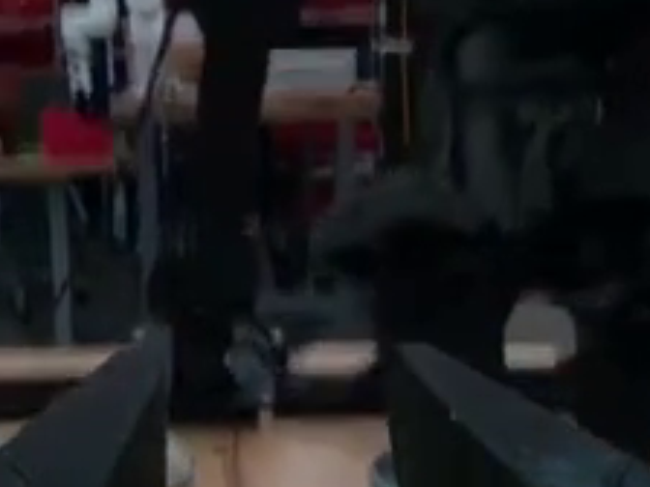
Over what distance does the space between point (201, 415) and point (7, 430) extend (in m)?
0.170

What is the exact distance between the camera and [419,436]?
0.318 ft

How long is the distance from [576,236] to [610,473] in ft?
0.964

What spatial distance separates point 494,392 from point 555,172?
0.278 metres

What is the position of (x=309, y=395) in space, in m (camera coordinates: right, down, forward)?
(-0.016, 0.133, 0.827)

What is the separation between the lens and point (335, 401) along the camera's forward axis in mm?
826

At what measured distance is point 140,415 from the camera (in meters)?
0.083

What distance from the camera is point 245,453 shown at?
29.13 inches

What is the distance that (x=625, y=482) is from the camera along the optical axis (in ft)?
0.245

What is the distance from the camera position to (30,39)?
3.496 meters

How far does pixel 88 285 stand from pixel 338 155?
3.602 ft

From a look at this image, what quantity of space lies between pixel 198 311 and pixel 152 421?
70.7cm

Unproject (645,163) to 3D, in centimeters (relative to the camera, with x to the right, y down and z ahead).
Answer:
(11.0, -2.8, 34.1)

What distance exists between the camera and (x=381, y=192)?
0.331 metres

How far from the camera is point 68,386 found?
848 millimetres

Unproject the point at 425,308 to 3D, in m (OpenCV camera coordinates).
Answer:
(0.034, 0.023, 0.341)

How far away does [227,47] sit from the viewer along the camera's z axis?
65.7 centimetres
